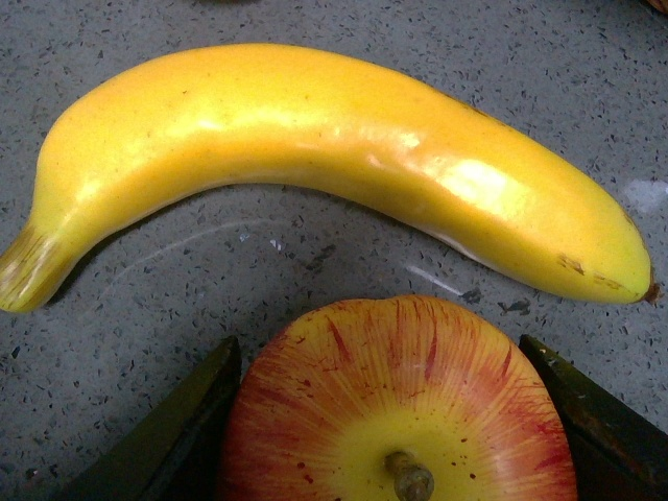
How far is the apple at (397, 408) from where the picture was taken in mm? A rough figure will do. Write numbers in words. Sixty-nine millimetres.
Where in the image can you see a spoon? Can't see any spoon.
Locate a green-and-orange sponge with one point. Green-and-orange sponge not found.
